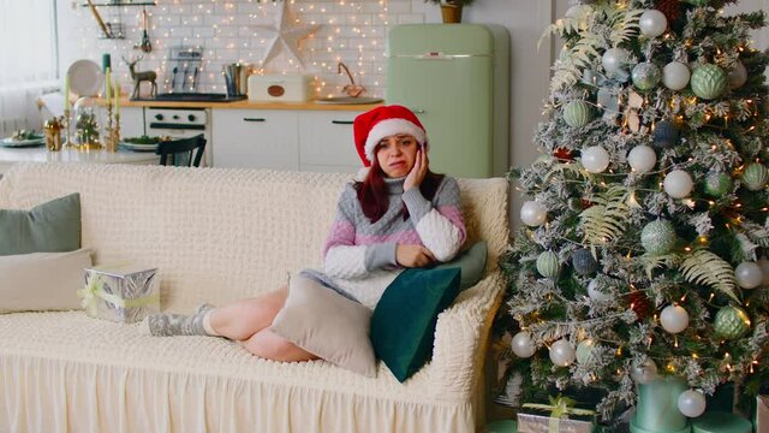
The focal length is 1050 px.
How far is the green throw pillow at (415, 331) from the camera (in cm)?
295.1
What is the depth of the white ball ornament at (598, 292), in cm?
297.5
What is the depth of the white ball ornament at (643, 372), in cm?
292.8
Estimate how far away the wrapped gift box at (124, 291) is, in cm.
356.8
